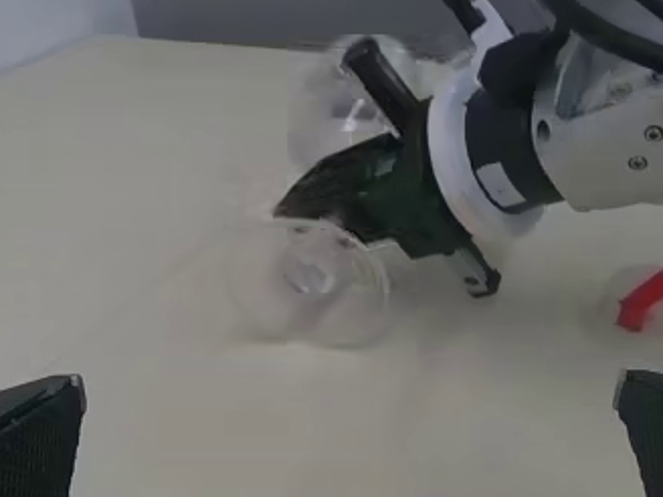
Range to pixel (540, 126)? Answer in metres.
Depth: 0.278 metres.
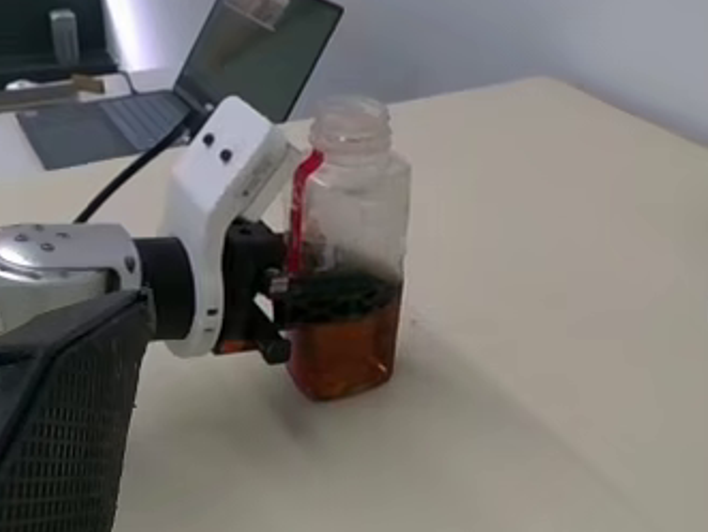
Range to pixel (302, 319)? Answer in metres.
Depth: 0.396 metres.
